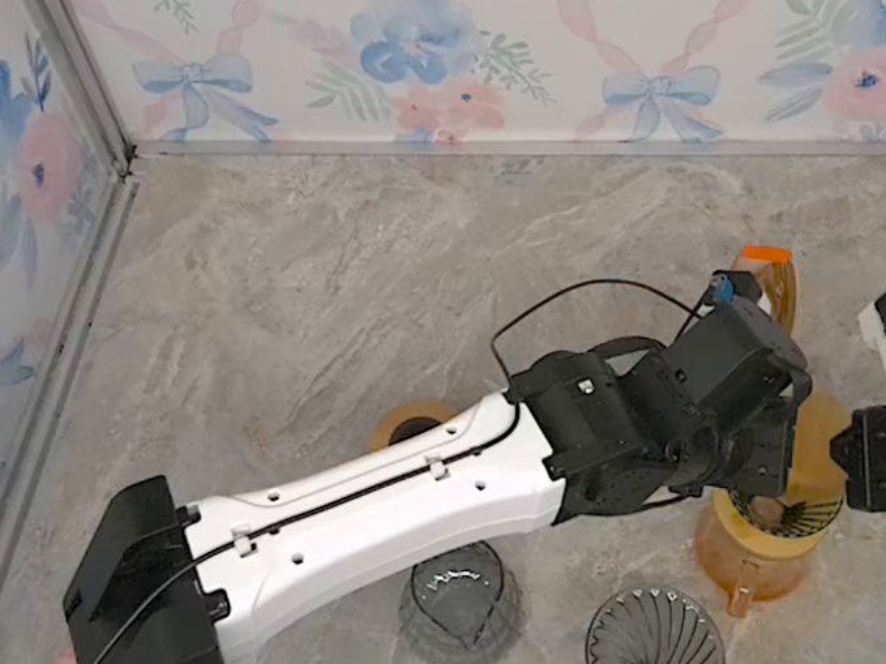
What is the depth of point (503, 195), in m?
1.206
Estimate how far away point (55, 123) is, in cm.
114.9
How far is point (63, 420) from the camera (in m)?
1.012
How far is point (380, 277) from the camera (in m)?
1.122
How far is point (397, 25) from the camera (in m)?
1.147
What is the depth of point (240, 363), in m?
1.046
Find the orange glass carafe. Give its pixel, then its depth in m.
(747, 564), 0.834 m
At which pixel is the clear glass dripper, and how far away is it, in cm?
(659, 660), 82.3 cm
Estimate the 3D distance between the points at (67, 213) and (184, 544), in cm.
85.6
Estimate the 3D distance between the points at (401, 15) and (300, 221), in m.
0.274
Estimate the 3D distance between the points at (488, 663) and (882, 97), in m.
0.835
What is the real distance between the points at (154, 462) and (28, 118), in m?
0.422
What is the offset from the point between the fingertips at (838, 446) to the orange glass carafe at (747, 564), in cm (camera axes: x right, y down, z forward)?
-4.6, 12.1, 10.1
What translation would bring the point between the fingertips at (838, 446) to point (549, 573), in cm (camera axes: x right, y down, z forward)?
-21.3, 15.1, 16.9
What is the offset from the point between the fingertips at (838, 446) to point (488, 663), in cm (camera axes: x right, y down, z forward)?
-26.7, 20.5, 9.9
